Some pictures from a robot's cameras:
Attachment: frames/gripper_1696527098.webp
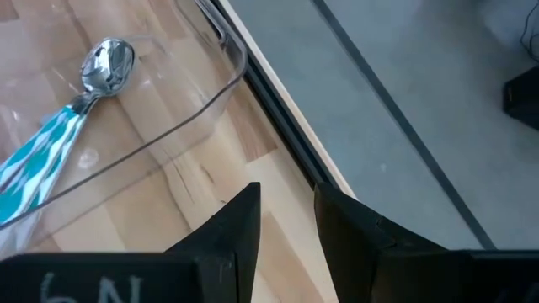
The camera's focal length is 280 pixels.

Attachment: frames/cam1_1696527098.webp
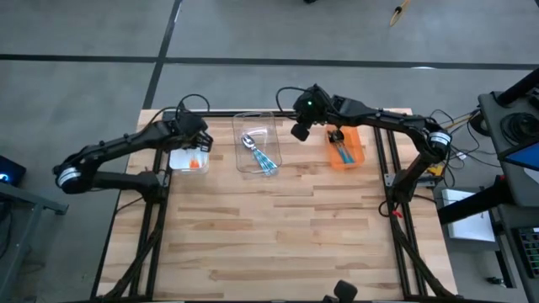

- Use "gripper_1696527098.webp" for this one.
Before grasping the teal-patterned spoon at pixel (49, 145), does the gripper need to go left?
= Yes
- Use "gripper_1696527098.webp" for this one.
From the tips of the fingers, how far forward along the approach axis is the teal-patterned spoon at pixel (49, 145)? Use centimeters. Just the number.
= 12.1
